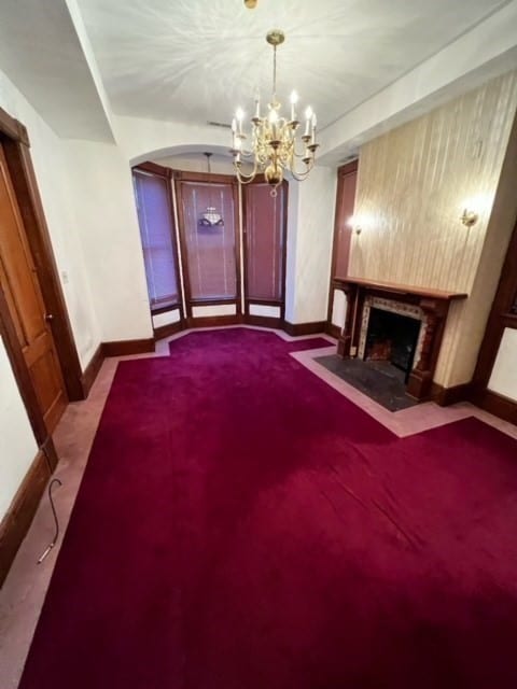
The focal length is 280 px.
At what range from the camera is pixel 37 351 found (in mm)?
2332

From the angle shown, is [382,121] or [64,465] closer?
[64,465]

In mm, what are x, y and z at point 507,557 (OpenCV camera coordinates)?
(1306, 1114, 1481)

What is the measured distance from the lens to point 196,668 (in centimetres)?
108

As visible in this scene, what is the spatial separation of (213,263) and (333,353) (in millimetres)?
2735

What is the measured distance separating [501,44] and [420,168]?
3.04 ft

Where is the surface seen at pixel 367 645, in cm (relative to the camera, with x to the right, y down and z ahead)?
(44, 121, 114)

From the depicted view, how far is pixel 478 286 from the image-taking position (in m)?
2.52

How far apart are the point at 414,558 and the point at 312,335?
3.75 m

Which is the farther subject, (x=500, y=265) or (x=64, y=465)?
(x=500, y=265)

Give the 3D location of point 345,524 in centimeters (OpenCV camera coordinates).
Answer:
(50, 105, 164)

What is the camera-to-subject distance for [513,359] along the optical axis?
2516mm

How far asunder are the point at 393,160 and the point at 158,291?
371 centimetres

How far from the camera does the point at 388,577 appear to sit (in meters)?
1.38

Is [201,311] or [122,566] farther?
[201,311]

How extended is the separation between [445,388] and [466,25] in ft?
9.35

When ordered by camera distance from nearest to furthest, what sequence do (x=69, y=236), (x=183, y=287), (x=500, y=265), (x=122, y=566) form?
(x=122, y=566) → (x=500, y=265) → (x=69, y=236) → (x=183, y=287)

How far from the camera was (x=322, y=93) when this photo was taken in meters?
2.89

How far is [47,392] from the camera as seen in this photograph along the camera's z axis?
2494 mm

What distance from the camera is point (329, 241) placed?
4.62 metres

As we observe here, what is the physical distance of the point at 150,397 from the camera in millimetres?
2988

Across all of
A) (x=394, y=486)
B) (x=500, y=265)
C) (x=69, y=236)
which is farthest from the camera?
(x=69, y=236)

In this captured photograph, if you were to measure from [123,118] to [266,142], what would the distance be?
7.52 ft
